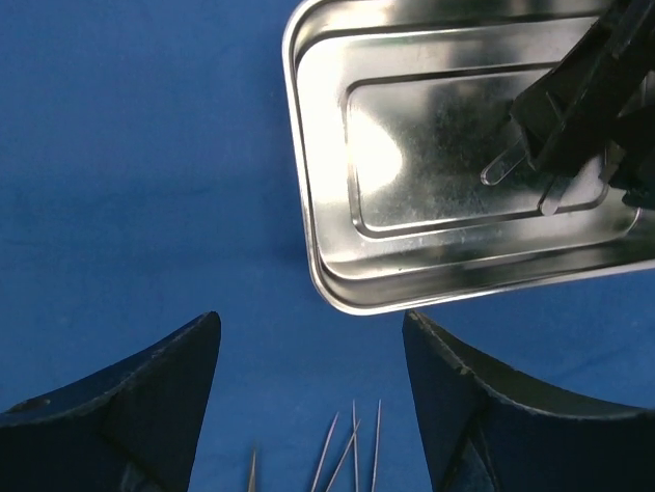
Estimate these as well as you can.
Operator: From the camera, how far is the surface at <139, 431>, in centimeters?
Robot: 8.4 cm
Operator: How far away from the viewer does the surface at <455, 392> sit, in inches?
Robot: 3.6 in
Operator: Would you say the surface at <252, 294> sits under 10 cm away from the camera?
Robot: nope
